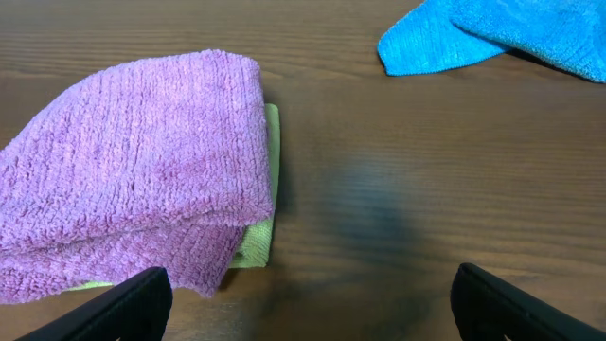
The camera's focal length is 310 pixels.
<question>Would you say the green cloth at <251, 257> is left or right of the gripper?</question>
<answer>For the green cloth at <251, 257>, it's left.</answer>
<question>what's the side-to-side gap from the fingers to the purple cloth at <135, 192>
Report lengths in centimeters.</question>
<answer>That's 8.4 centimeters to the left.</answer>
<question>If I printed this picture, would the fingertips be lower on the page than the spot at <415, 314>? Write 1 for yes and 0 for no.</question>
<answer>0.</answer>
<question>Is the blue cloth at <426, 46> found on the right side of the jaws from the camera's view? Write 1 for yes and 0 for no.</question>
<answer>1</answer>
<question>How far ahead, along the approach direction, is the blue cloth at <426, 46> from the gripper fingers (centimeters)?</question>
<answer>Something like 24.3 centimeters.</answer>
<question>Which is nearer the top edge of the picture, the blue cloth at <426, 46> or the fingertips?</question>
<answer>The blue cloth at <426, 46> is closer to the top edge than the fingertips.</answer>
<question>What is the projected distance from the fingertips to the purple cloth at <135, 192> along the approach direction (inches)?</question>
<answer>Approx. 2.5 inches.</answer>
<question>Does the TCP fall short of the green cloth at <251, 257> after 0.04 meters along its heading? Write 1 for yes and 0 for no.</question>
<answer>1</answer>
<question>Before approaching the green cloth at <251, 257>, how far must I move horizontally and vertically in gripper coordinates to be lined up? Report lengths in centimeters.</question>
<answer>Shift 3.2 centimeters to the left and 5.7 centimeters down.</answer>
